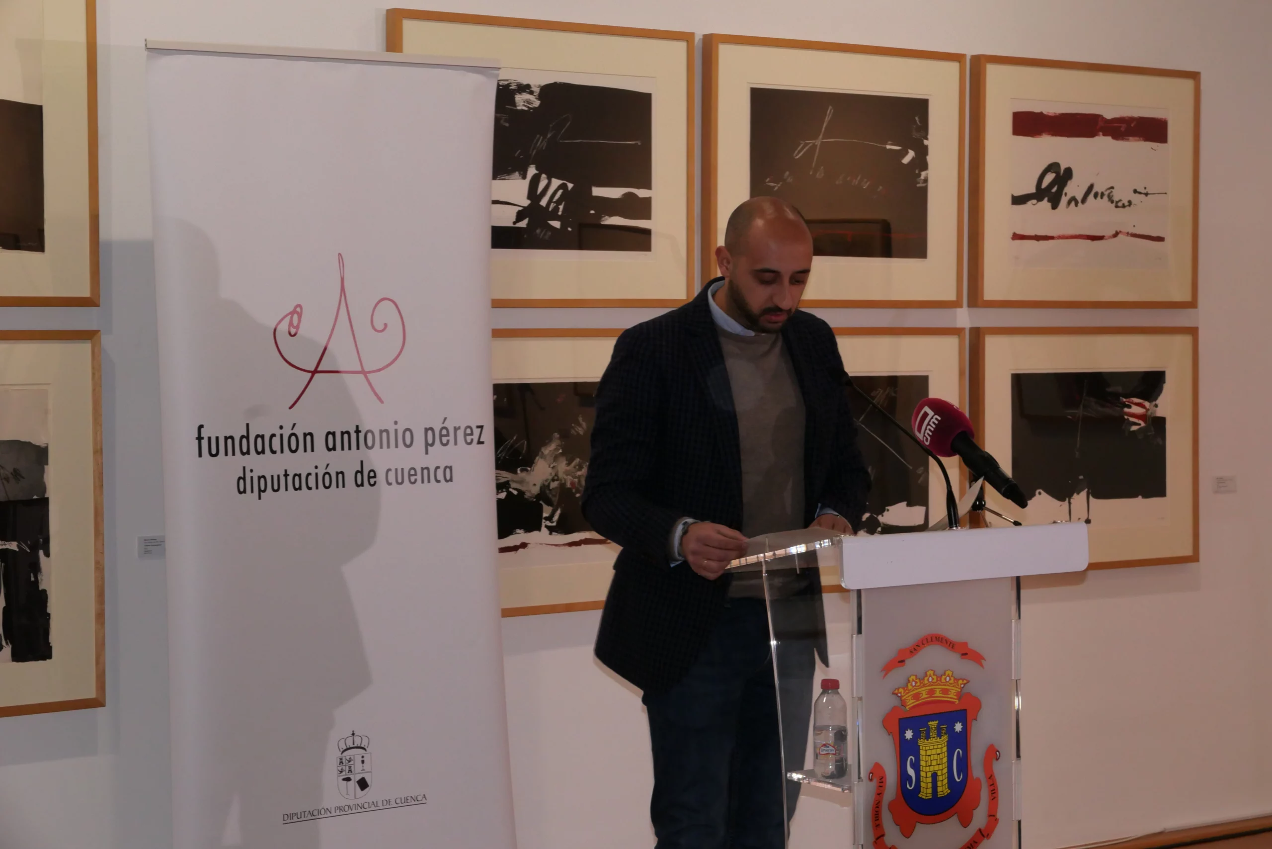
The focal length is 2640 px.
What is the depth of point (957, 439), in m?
4.655
